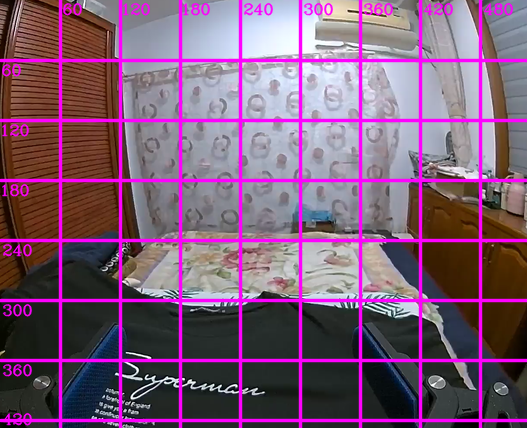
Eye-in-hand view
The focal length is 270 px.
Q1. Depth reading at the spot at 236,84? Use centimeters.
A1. Approximately 203 cm.

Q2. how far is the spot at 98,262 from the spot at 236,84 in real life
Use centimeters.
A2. Approximately 200 cm.

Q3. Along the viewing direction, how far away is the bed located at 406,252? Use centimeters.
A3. Approximately 126 cm.

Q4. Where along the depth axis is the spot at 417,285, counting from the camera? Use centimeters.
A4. Approximately 93 cm.

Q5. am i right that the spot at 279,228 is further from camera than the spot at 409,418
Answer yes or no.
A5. Yes.

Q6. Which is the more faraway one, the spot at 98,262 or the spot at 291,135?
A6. The spot at 291,135.

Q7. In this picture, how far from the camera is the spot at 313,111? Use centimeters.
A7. Approximately 204 cm.

